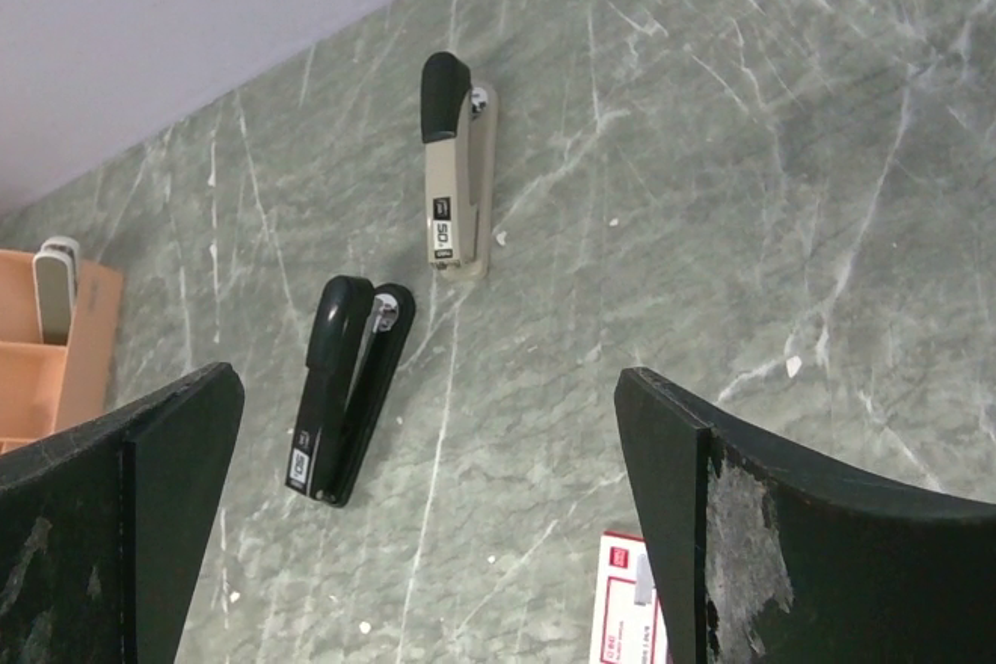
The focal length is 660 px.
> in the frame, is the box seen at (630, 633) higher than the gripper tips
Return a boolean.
False
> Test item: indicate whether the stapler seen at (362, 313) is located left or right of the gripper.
left
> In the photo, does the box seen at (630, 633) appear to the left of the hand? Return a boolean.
False
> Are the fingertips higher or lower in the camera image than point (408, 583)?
Higher
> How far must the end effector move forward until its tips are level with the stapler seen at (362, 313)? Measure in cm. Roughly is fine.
18
